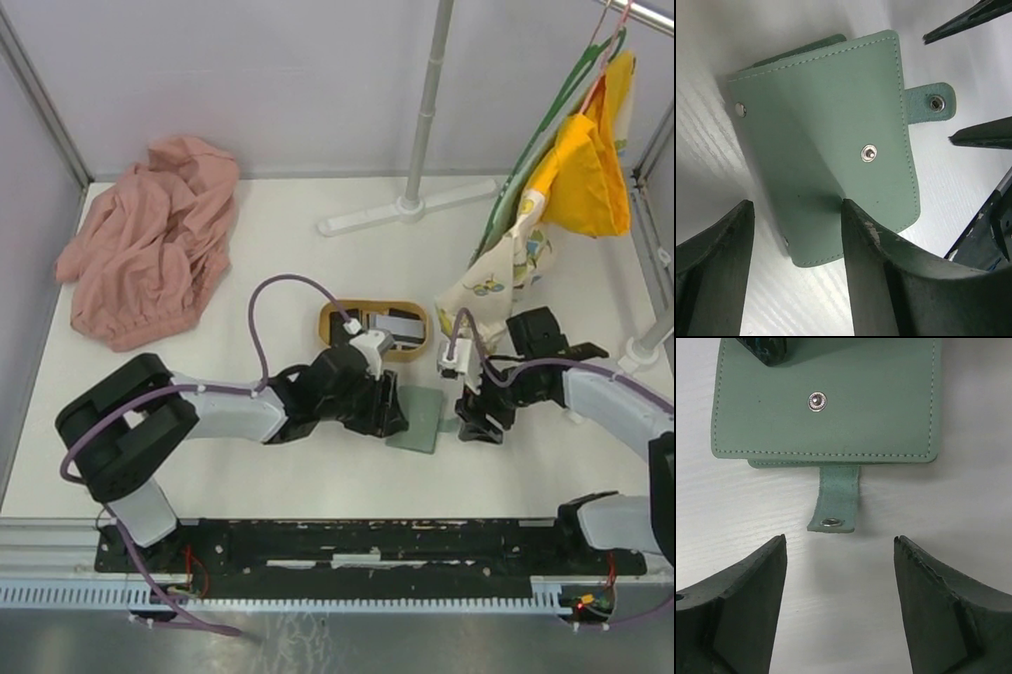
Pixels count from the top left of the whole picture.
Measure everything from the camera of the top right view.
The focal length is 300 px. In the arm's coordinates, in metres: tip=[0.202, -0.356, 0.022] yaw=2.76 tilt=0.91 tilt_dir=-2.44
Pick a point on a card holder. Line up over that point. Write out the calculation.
Card holder: at (828, 161)
Spot straight below the gripper: (796, 206)
Error right in the picture ≈ 0.011 m
Error up in the picture ≈ 0.023 m
Picture right, in the arm's axes = (cos(yaw), sin(yaw)) = (cos(2.76), sin(2.76)) = (-0.928, 0.372)
Picture up, in the arm's axes = (-sin(yaw), cos(yaw)) = (-0.372, -0.928)
Move = error right × picture right + error up × picture up = 0.011 × (-0.928, 0.372) + 0.023 × (-0.372, -0.928) = (-0.019, -0.017) m
New position = tip + move = (0.202, -0.356) + (-0.019, -0.017) = (0.183, -0.373) m
Length of the move = √((-0.019)² + (-0.017)²) = 0.025 m
Lined up already (within 0.02 m)? 0.025 ≥ 0.02, so no
